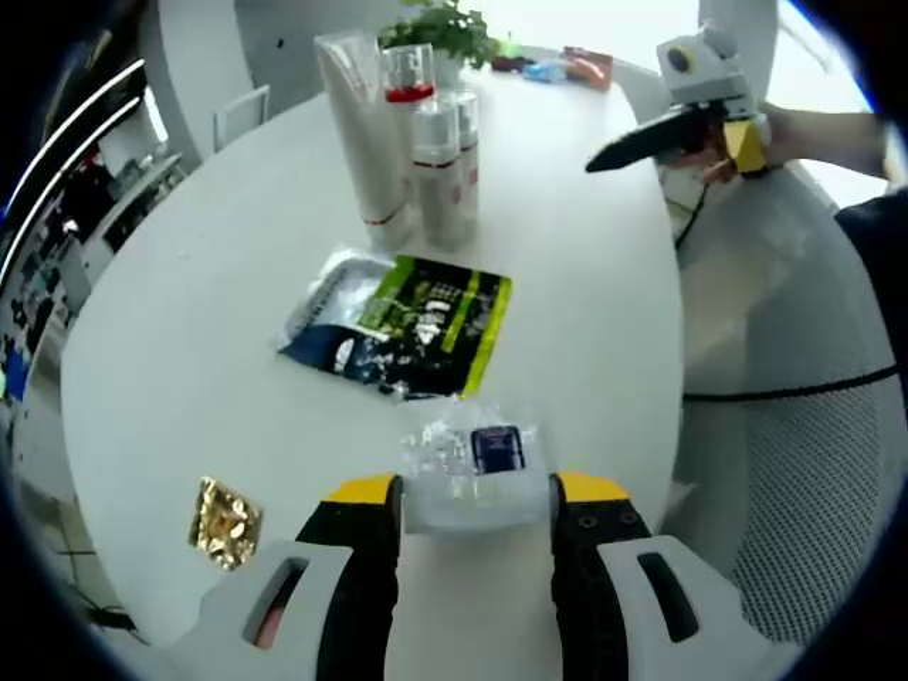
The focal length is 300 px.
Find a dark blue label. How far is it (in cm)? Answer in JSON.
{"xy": [480, 466], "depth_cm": 12.4}
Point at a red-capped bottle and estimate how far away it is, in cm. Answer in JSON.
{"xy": [409, 88], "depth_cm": 17.1}
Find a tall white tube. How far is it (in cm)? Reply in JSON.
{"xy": [356, 134], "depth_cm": 15.8}
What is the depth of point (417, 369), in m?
0.192
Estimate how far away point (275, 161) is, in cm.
42.6
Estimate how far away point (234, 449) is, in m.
0.163
